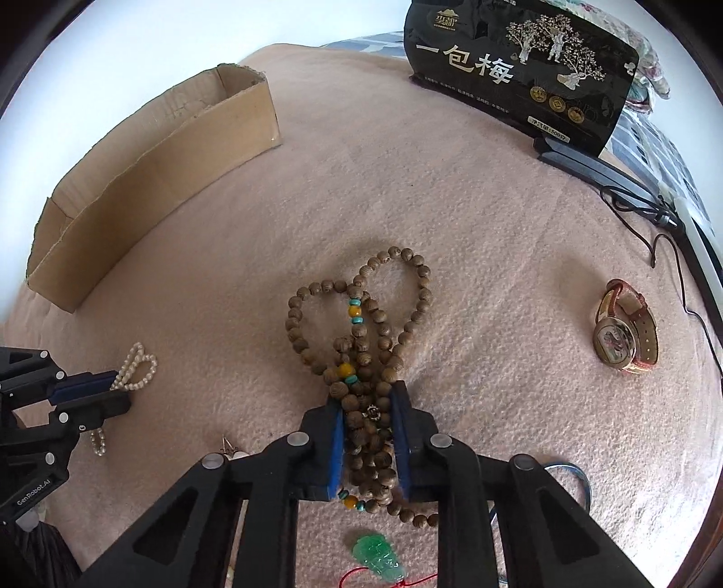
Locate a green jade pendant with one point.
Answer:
(380, 559)

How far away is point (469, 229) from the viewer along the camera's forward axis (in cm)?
15.3

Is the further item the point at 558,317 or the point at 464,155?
the point at 464,155

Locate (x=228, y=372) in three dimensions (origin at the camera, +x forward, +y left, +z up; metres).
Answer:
(0.126, 0.068, -0.030)

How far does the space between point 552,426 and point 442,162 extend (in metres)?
0.188

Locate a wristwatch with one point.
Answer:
(624,335)

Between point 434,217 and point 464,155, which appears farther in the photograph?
point 464,155

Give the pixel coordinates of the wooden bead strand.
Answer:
(362, 335)

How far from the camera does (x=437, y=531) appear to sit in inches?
3.68

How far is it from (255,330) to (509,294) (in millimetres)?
136

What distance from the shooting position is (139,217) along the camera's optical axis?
0.493 ft

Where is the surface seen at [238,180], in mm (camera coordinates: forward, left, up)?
(181, 96, 102)

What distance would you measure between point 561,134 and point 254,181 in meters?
0.280

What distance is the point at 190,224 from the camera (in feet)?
0.548

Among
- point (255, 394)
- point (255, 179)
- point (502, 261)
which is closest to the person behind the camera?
point (255, 394)

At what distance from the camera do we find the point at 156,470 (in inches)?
4.10

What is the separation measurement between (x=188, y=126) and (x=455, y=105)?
251 mm

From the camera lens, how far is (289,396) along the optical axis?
121 millimetres

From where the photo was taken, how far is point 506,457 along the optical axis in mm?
105

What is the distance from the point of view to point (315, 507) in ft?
0.331
